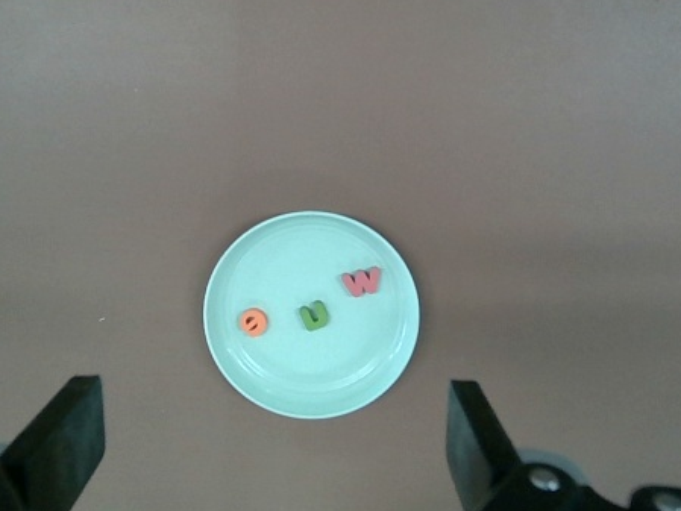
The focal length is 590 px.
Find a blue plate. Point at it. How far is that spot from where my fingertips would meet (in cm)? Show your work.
Where the fingertips would meet: at (280, 393), depth ≈ 16.4 cm
Blue plate: at (326, 370), depth ≈ 56.4 cm
Forward = object depth - fingertip depth = 56.4 - 16.4 = 40.0 cm
Right of the fingertips ≈ 1.8 cm
Down from the fingertips ≈ 12.4 cm
Total distance = √(forward² + right² + down²) = √(40.0² + 1.8² + 12.4²) = 41.9 cm
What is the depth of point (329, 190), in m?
0.546
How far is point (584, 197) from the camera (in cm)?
54.2
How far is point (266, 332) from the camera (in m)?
0.560
